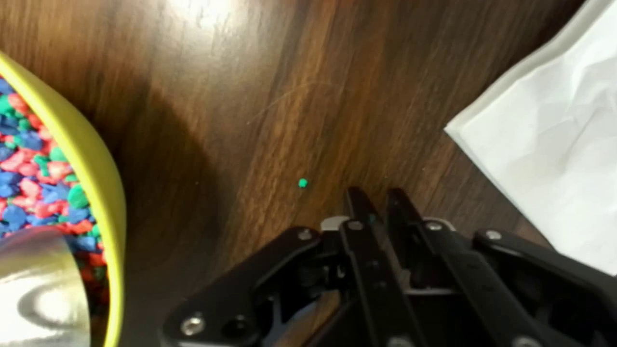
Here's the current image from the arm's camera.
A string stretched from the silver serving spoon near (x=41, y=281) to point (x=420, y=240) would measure 0.128 metres.
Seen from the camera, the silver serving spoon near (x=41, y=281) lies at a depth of 0.114 metres.
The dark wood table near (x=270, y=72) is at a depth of 0.155 metres.
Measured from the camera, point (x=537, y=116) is 0.159 metres away.
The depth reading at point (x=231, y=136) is 0.163 metres.
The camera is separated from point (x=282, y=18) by 0.150 metres.
